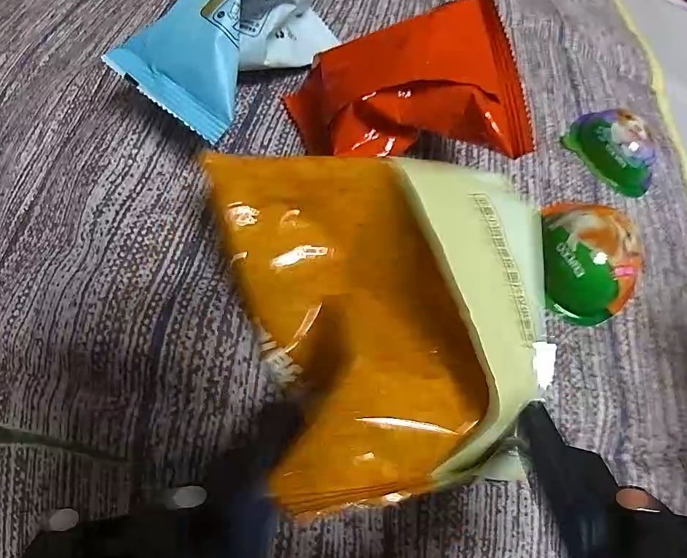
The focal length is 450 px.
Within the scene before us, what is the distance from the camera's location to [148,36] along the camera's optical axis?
0.459 ft

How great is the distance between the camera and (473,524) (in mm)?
117

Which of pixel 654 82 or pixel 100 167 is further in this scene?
pixel 654 82

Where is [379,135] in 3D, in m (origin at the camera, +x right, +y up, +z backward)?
(0.012, 0.052, -0.155)

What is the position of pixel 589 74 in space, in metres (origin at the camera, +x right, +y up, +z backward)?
(0.150, 0.133, -0.231)

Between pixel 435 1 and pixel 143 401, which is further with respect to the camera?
pixel 435 1

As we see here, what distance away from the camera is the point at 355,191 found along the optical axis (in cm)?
11.3

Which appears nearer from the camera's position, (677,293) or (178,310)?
(178,310)

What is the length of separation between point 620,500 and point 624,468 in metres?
0.084

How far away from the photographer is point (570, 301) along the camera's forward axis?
0.149 m

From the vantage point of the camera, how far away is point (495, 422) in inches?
3.58

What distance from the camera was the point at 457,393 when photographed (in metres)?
0.094

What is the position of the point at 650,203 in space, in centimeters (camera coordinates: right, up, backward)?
(15.7, 4.2, -19.1)

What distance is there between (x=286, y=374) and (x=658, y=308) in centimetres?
16.0

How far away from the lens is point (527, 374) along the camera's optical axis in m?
0.093

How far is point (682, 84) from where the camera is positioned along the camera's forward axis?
25.5 cm

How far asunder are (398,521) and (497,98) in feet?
0.472

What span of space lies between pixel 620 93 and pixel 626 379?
7.62 inches

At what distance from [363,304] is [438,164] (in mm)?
41

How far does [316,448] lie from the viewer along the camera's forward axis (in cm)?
9.1

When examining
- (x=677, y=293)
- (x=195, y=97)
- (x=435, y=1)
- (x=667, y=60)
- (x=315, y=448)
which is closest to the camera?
(x=315, y=448)

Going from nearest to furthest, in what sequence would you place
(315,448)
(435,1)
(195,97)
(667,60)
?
(315,448) → (195,97) → (435,1) → (667,60)

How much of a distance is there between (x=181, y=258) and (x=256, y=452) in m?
0.079
